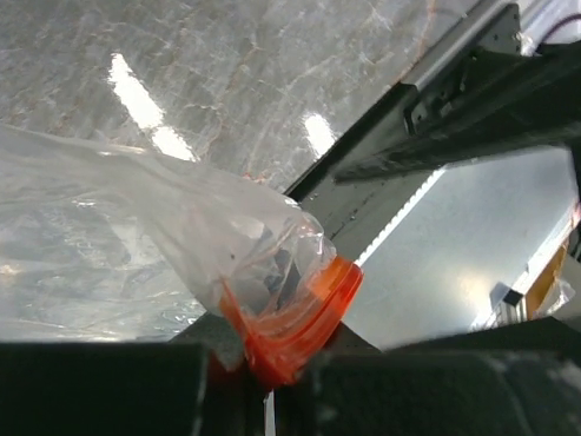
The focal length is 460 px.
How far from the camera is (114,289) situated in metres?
0.32

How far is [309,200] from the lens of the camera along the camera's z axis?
0.41 metres

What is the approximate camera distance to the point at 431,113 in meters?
0.47

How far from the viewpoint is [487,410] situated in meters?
0.03

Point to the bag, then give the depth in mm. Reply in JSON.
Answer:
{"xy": [68, 228], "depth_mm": 277}

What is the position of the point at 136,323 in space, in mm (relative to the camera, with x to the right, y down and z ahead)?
(-114, 78, 340)

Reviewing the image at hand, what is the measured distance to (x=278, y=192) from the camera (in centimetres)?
38.2

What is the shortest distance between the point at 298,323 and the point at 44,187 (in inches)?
8.86

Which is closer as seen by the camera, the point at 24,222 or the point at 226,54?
the point at 24,222

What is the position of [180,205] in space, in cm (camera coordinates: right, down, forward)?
(-7.8, -0.9, 32.5)

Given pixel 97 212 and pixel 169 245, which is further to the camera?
pixel 169 245

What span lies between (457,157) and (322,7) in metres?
0.27

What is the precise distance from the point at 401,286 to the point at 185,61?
0.39 m

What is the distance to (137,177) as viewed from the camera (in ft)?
0.97

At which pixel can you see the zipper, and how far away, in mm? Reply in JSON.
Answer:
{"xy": [290, 322], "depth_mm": 88}

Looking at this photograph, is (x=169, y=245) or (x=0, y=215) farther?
(x=169, y=245)

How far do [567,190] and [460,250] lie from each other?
35.3cm

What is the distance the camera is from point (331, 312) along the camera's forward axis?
0.09 metres

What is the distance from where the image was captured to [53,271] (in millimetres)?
281

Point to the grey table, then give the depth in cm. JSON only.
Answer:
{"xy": [246, 10], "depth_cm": 30.2}
